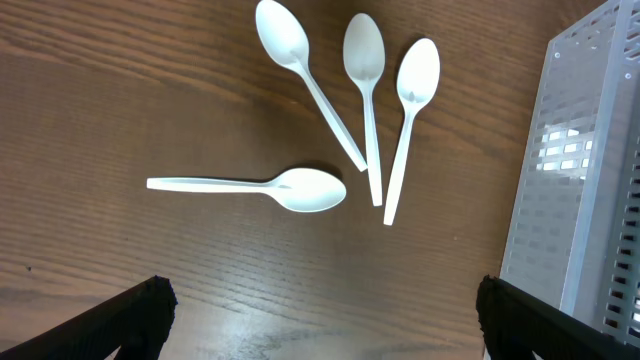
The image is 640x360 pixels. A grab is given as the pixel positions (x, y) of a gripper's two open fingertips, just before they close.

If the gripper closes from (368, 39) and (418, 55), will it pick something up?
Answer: No

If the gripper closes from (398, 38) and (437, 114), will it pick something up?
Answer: Yes

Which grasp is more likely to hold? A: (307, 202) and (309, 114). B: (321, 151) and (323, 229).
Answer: B

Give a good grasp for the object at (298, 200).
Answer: [[299, 157], [299, 223]]

